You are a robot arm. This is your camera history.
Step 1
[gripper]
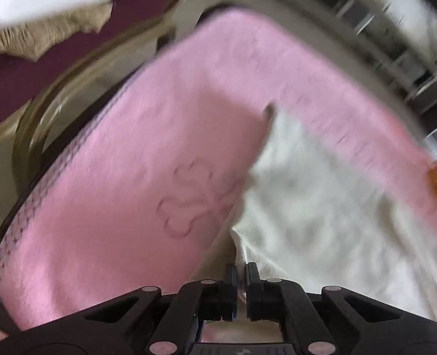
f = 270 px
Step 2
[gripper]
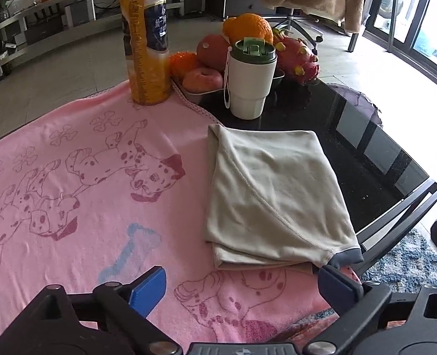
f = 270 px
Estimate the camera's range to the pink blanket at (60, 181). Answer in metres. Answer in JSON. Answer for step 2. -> {"estimate_m": 0.406}
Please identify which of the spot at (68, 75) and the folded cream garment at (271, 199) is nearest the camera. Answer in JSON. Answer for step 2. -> {"estimate": "folded cream garment at (271, 199)"}
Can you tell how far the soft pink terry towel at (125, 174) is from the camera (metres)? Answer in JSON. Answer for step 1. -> {"estimate_m": 0.217}
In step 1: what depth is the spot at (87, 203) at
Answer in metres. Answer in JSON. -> {"estimate_m": 0.191}
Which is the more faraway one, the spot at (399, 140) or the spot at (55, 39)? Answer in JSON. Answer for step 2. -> {"estimate": "spot at (55, 39)"}
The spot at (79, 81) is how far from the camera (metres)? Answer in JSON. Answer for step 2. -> {"estimate_m": 1.446}
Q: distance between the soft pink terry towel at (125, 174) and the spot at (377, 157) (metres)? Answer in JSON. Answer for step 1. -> {"estimate_m": 0.405}
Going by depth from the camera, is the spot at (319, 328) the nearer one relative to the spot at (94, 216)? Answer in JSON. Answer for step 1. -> {"estimate": true}
